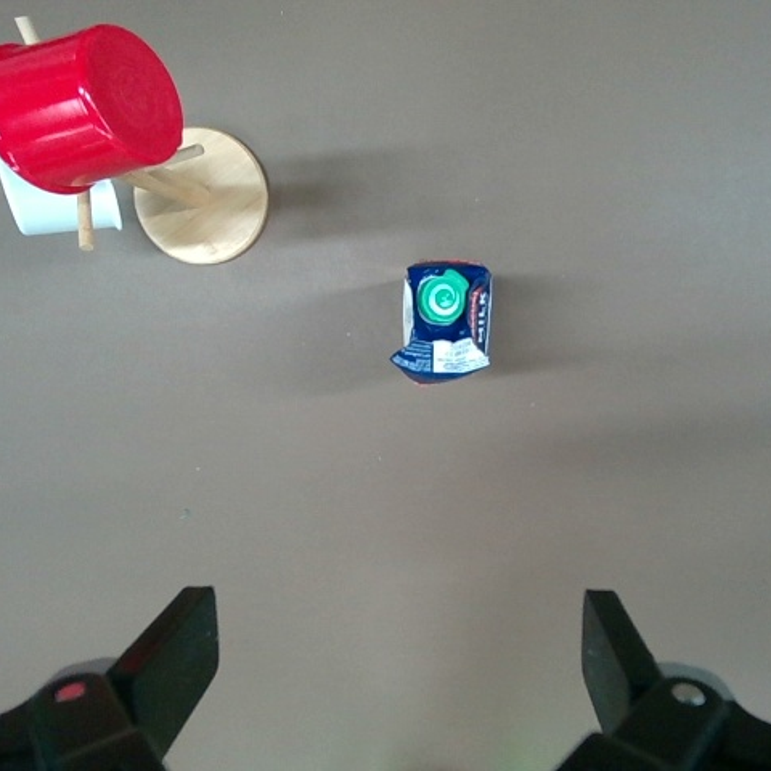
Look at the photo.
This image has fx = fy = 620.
I'm curious how wide the green cap is. In cm, please.
roughly 3.0 centimeters

